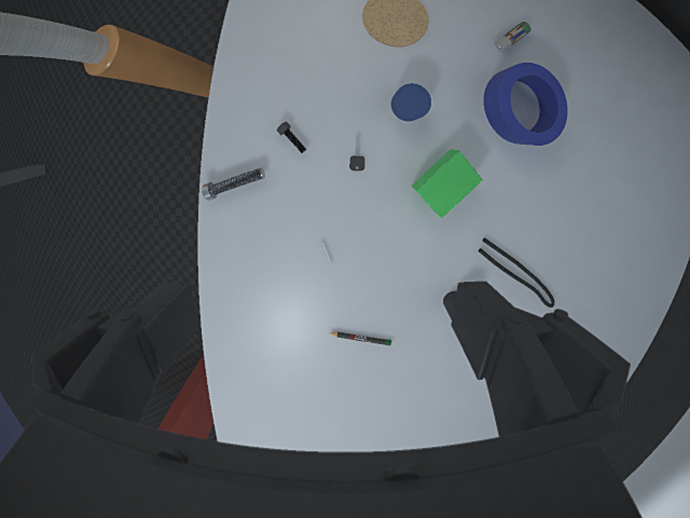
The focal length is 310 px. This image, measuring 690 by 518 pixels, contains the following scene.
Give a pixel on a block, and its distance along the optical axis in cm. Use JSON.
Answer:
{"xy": [446, 182], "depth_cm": 35.4}

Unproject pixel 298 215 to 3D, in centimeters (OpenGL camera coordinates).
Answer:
(-6.5, 6.0, -41.6)

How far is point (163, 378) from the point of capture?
4.642ft

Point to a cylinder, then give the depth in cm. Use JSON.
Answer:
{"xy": [411, 103], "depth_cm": 32.2}

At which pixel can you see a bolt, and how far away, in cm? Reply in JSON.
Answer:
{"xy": [289, 135], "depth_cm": 36.7}

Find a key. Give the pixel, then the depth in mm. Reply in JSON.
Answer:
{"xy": [357, 158], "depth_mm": 382}

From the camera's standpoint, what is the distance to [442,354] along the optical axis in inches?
19.50

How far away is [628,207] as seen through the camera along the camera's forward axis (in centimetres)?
38.2

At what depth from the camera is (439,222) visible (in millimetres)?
413

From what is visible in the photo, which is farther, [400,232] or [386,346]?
[386,346]

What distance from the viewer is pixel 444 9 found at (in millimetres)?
302

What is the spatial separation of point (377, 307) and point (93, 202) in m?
1.386

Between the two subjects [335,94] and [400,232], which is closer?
[335,94]

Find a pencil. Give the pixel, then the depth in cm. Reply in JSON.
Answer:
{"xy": [361, 338], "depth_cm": 47.6}

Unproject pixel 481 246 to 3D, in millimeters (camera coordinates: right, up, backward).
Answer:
(201, 18, -423)

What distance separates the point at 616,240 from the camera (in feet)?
1.330

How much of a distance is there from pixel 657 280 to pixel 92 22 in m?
2.177

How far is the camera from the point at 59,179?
1.019 m

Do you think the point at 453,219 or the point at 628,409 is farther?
the point at 628,409

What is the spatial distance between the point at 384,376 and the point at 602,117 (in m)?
0.584

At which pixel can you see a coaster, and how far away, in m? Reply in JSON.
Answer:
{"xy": [396, 22], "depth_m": 0.311}

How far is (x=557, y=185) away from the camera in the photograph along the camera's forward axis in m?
0.381

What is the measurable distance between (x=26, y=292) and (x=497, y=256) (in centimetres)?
259.9
